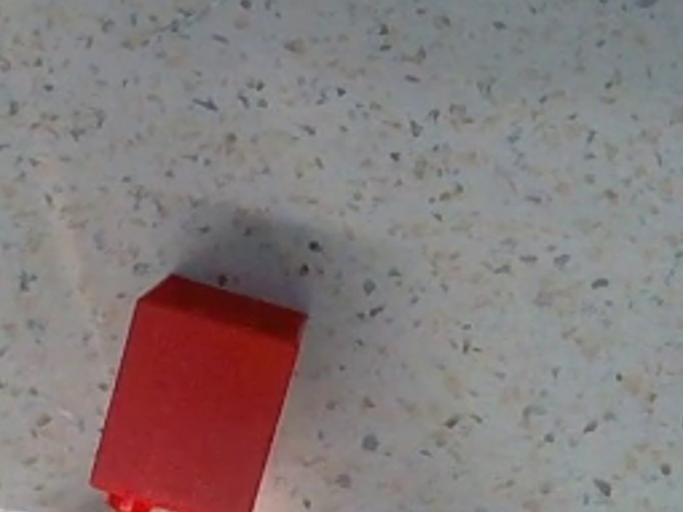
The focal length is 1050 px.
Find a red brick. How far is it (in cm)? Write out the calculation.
Position in the image: (199, 406)
Endpoints: (114, 385), (276, 431)
Span in pixels = √((276 - 114)² + (431 - 385)²) = 168 px
Real span ≈ 3.2 cm
Depth = focal length × real span / span in pixels = 1050 × 3.2 / 168 = 20.0 cm
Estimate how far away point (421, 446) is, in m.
0.23
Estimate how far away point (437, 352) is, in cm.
22.4
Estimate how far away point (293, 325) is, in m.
0.21
